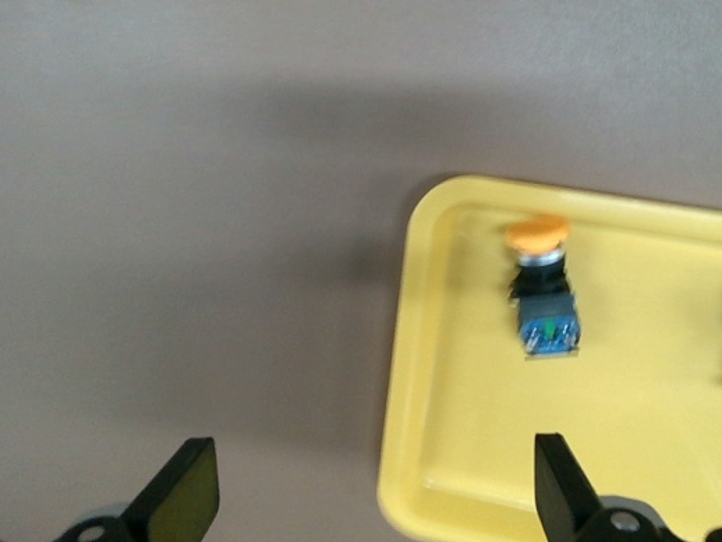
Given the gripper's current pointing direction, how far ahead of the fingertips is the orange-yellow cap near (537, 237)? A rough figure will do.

~15 cm

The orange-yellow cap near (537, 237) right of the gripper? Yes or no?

Yes

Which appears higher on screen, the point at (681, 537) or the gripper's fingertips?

The gripper's fingertips

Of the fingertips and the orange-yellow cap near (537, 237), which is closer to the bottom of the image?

The fingertips

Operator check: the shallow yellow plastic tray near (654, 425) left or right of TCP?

Right

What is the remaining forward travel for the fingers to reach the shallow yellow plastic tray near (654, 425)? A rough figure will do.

~19 cm

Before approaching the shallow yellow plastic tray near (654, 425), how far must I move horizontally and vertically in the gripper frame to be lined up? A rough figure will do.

Right: 18 cm / down: 8 cm

